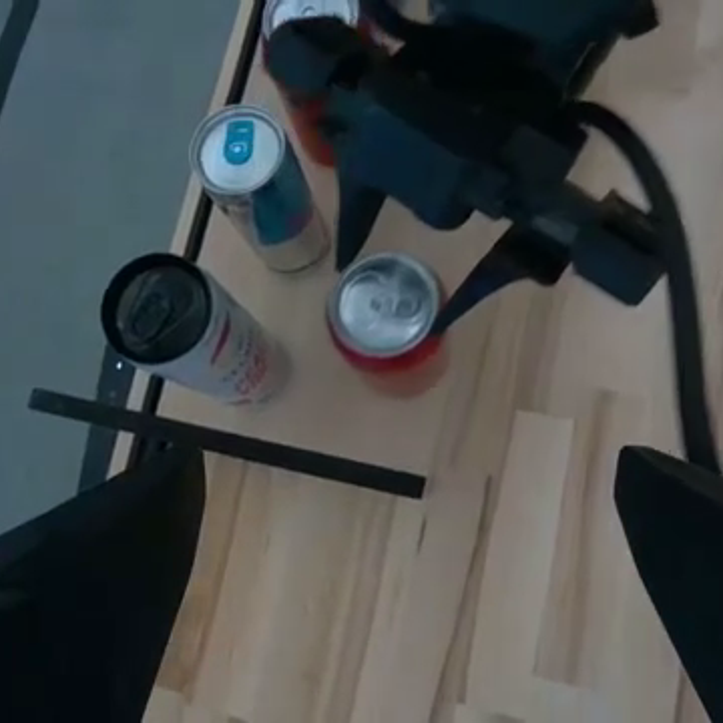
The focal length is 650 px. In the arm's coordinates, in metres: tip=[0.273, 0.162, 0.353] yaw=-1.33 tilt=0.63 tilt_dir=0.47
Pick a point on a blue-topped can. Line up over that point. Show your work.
Blue-topped can: at (242, 155)
Spot straight below the gripper: (472, 526)
Offset right in the image ≈ -0.107 m
Offset up in the image ≈ 0.184 m
Image right, in the arm's axes = (cos(yaw), sin(yaw)) = (cos(-1.33), sin(-1.33)) = (0.238, -0.971)
Image up, in the arm's axes = (-sin(yaw), cos(yaw)) = (0.971, 0.238)
Move = offset right * image right + offset up * image up = -0.107 * (0.238, -0.971) + 0.184 * (0.971, 0.238) = (0.153, 0.148) m
Goal = tip + move = (0.273, 0.162) + (0.153, 0.148) = (0.426, 0.310) m
Length of the move = sqrt(0.153^2 + 0.148^2) = 0.213 m
Lined up to begin with (within 0.02 m)? 0.213 >= 0.02, so no
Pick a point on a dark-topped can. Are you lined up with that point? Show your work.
Dark-topped can: at (169, 320)
Spot straight below the gripper: (472, 526)
Offset right in the image ≈ -0.131 m
Offset up in the image ≈ 0.090 m
Image right, in the arm's axes = (cos(yaw), sin(yaw)) = (cos(-1.33), sin(-1.33)) = (0.238, -0.971)
Image up, in the arm's axes = (-sin(yaw), cos(yaw)) = (0.971, 0.238)
Move = offset right * image right + offset up * image up = -0.131 * (0.238, -0.971) + 0.090 * (0.971, 0.238) = (0.056, 0.149) m
Goal = tip + move = (0.273, 0.162) + (0.056, 0.149) = (0.329, 0.311) m
Length of the move = sqrt(0.056^2 + 0.149^2) = 0.159 m
Lined up (within 0.02 m)? 0.159 >= 0.02, so no
